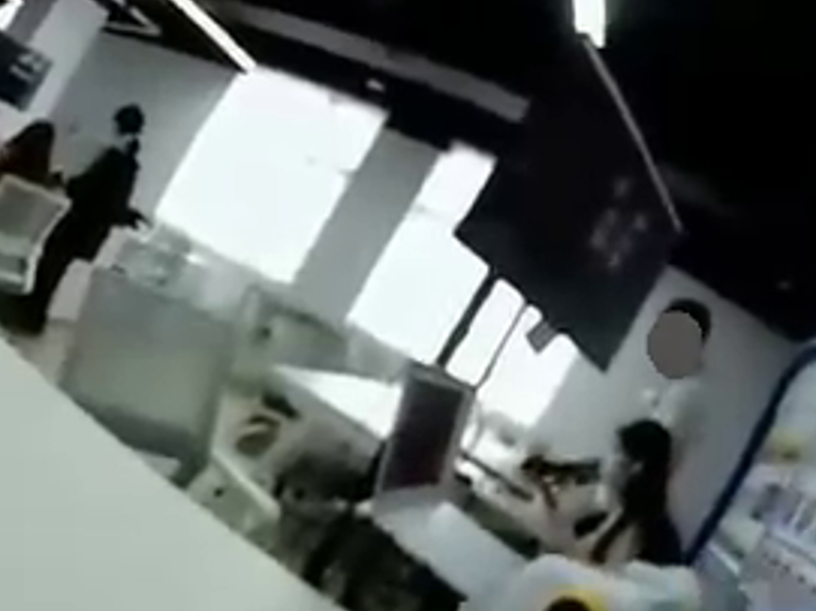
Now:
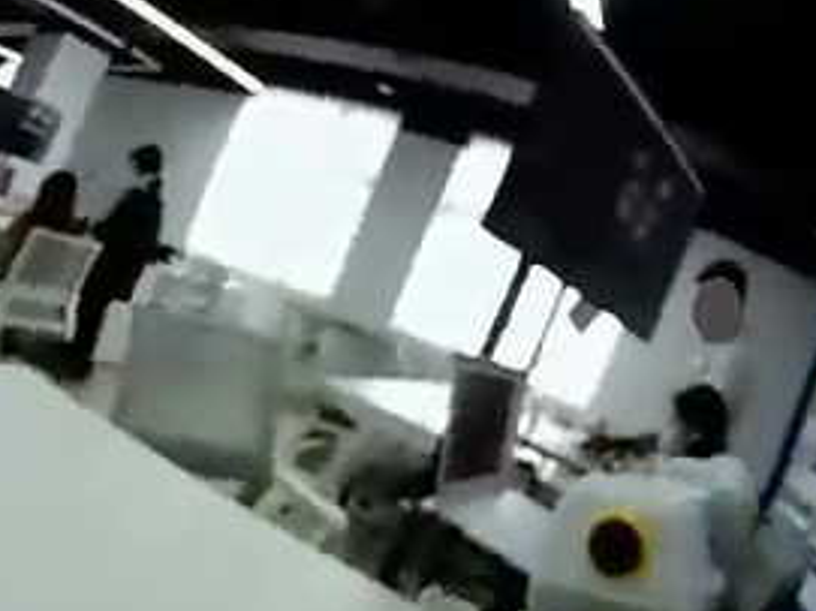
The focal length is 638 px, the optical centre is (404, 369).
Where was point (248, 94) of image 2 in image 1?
[239, 70]
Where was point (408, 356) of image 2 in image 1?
[360, 354]
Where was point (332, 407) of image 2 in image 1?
[278, 395]
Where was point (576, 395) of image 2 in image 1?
[523, 414]
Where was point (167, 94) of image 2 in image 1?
[158, 58]
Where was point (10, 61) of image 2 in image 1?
[10, 3]
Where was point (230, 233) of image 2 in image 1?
[200, 206]
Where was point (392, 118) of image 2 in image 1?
[379, 114]
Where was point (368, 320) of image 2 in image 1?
[326, 312]
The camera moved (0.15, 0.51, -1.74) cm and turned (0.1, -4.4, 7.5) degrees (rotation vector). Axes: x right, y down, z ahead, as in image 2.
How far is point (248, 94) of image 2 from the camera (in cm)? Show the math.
Same point in image 1: (239, 70)
Lens distortion: too large to triangulate
Estimated depth: about 550.5 cm
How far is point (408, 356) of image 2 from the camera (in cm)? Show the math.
Same point in image 1: (360, 354)
Lens distortion: small
Without the rotation = (360, 354) rotated by (-0.1, 4.4, -7.5) degrees = (407, 358)
Shift in y = 358 - 356 = 2 px, too small to triangulate
Estimated depth: about 475.2 cm
